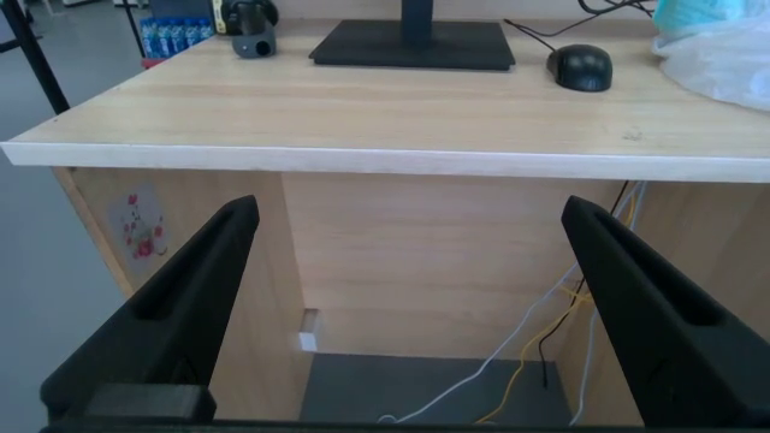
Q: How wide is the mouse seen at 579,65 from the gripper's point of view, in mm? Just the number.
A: 64
